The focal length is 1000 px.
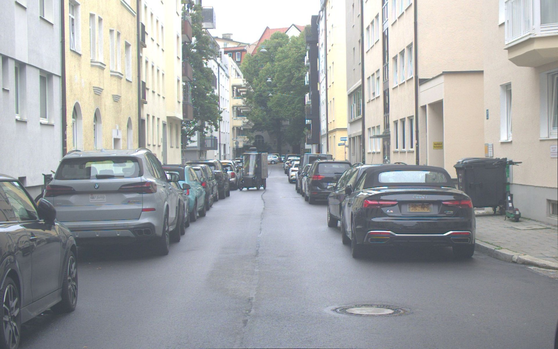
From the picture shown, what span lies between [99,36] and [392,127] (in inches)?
702

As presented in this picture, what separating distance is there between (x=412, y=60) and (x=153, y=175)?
27.2 m

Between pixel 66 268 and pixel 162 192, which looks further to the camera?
pixel 162 192

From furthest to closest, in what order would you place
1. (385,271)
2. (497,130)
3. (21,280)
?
(497,130) → (385,271) → (21,280)

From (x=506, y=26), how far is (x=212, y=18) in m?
51.1

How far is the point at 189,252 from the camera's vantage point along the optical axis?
1674 centimetres

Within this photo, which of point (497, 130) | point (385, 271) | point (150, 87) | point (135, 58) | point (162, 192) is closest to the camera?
point (385, 271)

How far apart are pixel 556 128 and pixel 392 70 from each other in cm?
2760

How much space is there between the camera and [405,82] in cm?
4369

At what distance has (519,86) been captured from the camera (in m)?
23.6

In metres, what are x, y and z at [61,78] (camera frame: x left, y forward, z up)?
(6.07, 27.99, 2.58)

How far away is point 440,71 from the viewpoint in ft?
118

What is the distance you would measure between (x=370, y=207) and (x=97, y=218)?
427 cm

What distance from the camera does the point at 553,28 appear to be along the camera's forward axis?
18281 mm

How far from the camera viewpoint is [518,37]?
65.9ft

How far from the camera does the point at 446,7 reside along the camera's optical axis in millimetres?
35803

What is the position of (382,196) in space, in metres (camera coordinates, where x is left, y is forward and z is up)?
(-1.50, 14.26, -0.36)

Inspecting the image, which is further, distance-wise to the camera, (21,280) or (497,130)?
(497,130)

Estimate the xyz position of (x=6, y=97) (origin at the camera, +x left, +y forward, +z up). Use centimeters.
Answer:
(603, 2219, 162)

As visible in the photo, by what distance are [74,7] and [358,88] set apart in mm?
40075

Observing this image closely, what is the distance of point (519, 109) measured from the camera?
23.7 m

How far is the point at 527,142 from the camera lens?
72.9ft

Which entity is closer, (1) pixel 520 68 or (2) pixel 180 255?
(2) pixel 180 255
